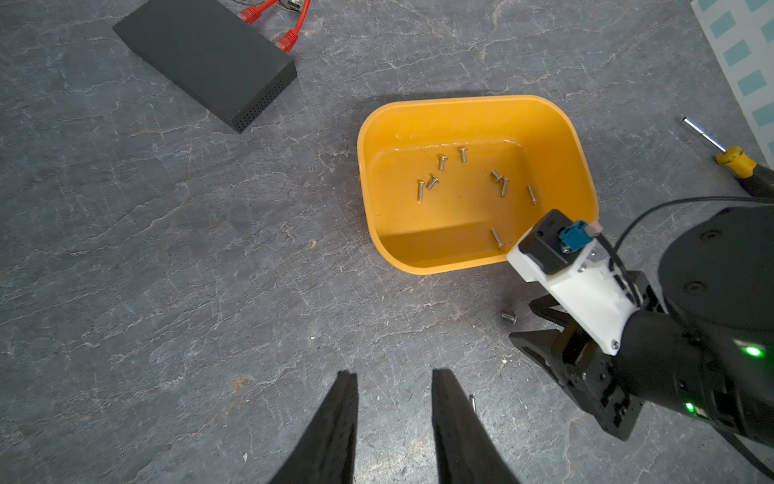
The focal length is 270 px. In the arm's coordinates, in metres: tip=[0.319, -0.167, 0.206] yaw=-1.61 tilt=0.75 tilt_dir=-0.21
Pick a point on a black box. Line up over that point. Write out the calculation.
Black box: pixel (192, 37)
Spot straight below the gripper: (360, 340)
Error right in the picture ~ -0.194 m
Error up in the picture ~ 0.298 m
Picture right, in the arm's axes = (cos(yaw), sin(yaw)) = (cos(-1.61), sin(-1.61)) = (-0.039, -0.999)
Picture up, in the arm's axes = (-sin(yaw), cos(yaw)) = (0.999, -0.039)
Move = error right * picture right + error up * picture up = -0.194 * (-0.039, -0.999) + 0.298 * (0.999, -0.039) = (0.305, 0.182) m
Target = tip + move = (0.319, -0.167) + (0.305, 0.182) = (0.624, 0.015) m
Length of the move = sqrt(0.305**2 + 0.182**2) = 0.355 m
Lined up before moving (within 0.02 m)? 0.355 >= 0.02, so no
